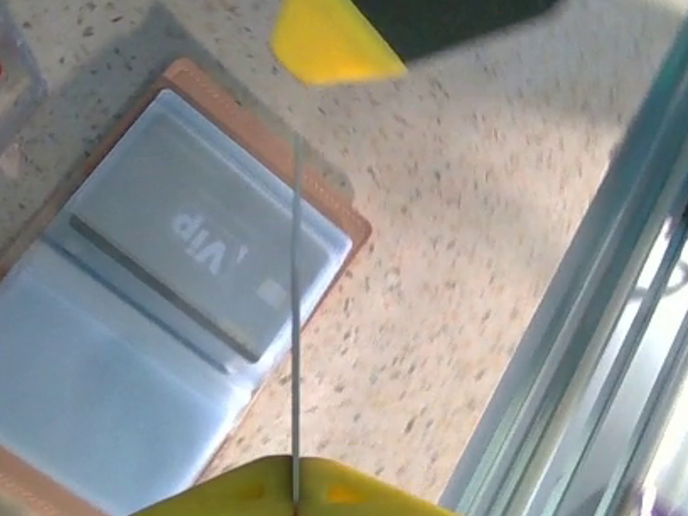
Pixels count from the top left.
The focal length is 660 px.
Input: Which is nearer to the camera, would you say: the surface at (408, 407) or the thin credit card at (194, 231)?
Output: the thin credit card at (194, 231)
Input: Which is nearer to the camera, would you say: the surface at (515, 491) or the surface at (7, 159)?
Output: the surface at (7, 159)
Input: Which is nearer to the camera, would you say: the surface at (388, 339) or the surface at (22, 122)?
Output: the surface at (22, 122)
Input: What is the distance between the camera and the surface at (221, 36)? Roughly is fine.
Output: 0.26 meters
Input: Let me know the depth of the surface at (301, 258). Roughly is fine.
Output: 0.25 meters
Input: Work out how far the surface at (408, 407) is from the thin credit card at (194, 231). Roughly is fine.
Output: 0.12 meters
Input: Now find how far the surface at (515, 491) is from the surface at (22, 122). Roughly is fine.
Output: 0.26 meters
